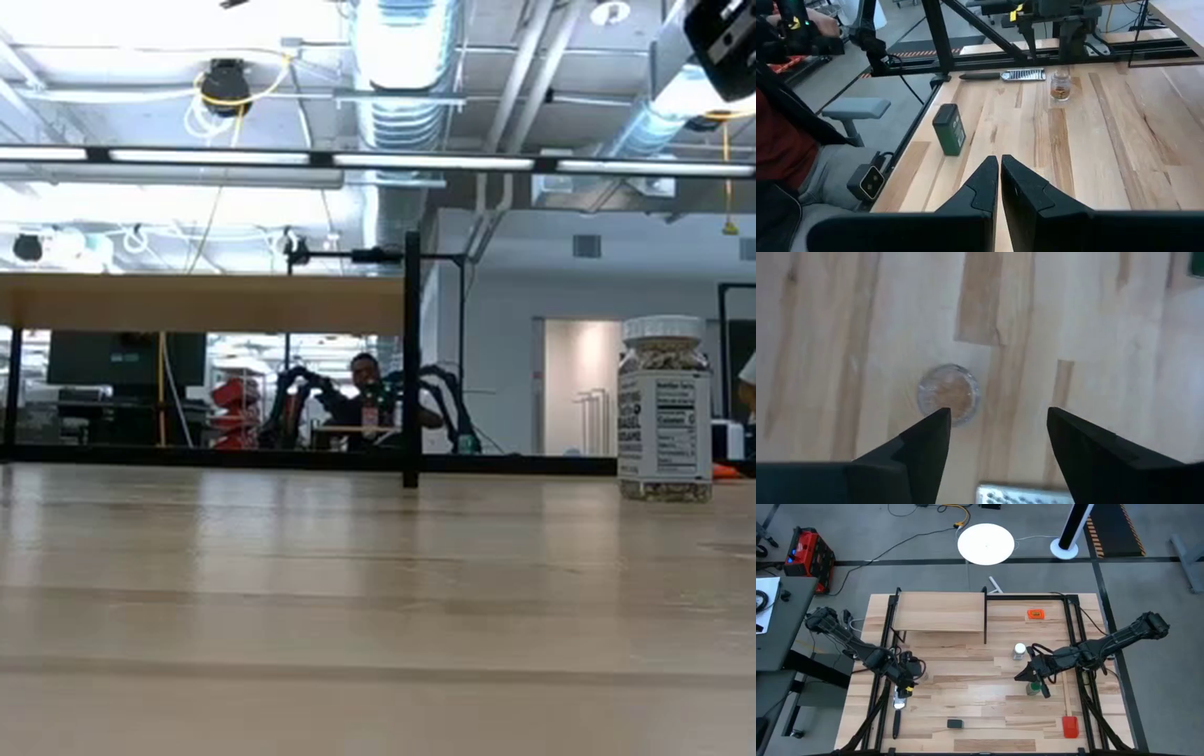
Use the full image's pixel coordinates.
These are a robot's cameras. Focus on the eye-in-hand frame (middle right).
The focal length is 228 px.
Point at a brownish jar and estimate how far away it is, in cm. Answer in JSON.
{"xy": [948, 394], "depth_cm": 18.8}
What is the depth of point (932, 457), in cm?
7.9
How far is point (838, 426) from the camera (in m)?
0.183
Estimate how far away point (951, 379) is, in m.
0.188
